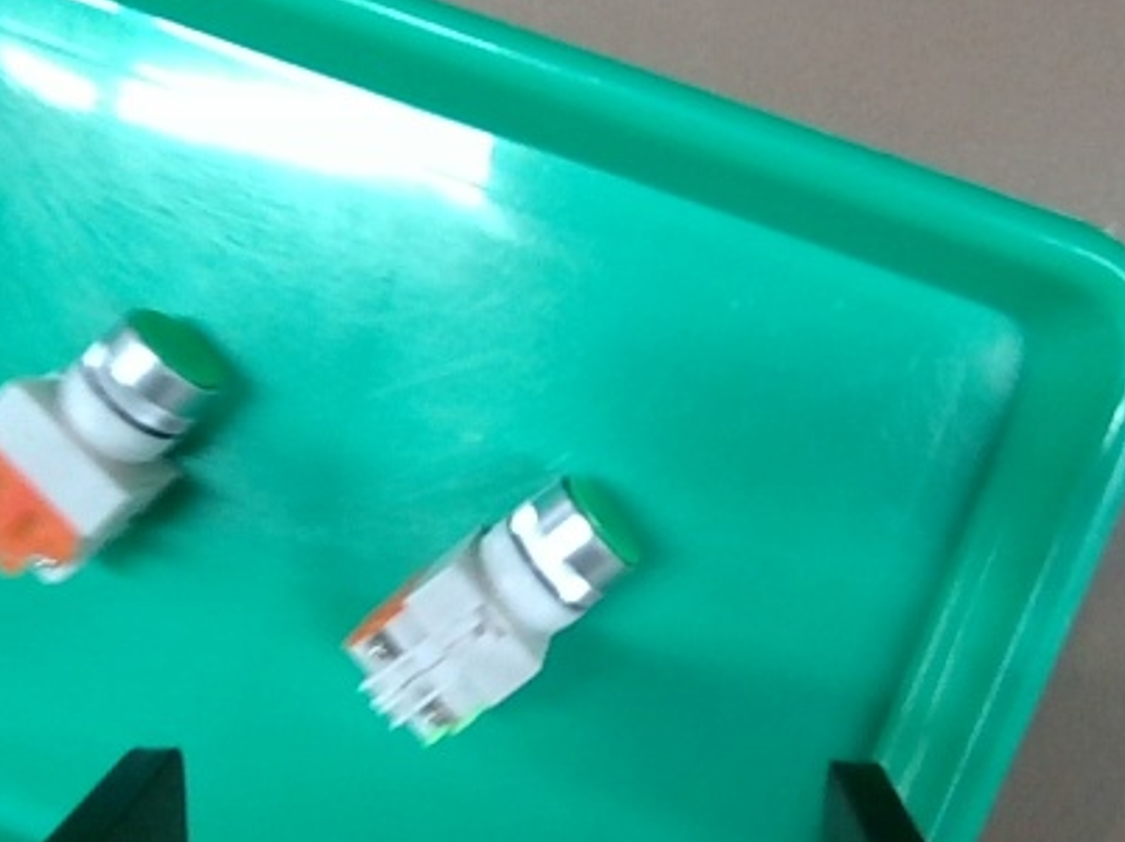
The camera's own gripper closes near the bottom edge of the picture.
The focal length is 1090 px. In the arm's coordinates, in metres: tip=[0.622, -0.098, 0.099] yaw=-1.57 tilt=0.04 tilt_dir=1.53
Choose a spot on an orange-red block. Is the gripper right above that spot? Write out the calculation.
Orange-red block: at (74, 451)
Spot straight below the gripper: (540, 674)
Gap right in the picture ~ -0.103 m
Gap up in the picture ~ 0.049 m
Picture right, in the arm's axes = (cos(yaw), sin(yaw)) = (cos(-1.57), sin(-1.57)) = (0.001, -1.000)
Picture up, in the arm's axes = (-sin(yaw), cos(yaw)) = (1.000, 0.001)
Move = gap right * picture right + gap up * picture up = -0.103 * (0.001, -1.000) + 0.049 * (1.000, 0.001) = (0.049, 0.103) m
Goal = tip + move = (0.622, -0.098) + (0.049, 0.103) = (0.671, 0.005) m
Distance to move = sqrt(0.049**2 + 0.103**2) = 0.114 m
Lined up (within 0.02 m)? 0.114 >= 0.02, so no
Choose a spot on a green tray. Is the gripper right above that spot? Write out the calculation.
Green tray: at (846, 373)
Spot straight below the gripper: (540, 674)
Gap right in the picture ~ 0.071 m
Gap up in the picture ~ 0.062 m
Picture right, in the arm's axes = (cos(yaw), sin(yaw)) = (cos(-1.57), sin(-1.57)) = (0.001, -1.000)
Picture up, in the arm's axes = (-sin(yaw), cos(yaw)) = (1.000, 0.001)
Move = gap right * picture right + gap up * picture up = 0.071 * (0.001, -1.000) + 0.062 * (1.000, 0.001) = (0.062, -0.071) m
Goal = tip + move = (0.622, -0.098) + (0.062, -0.071) = (0.684, -0.169) m
Distance to move = sqrt(0.062**2 + (-0.071)**2) = 0.094 m
Lined up (within 0.02 m)? 0.094 >= 0.02, so no
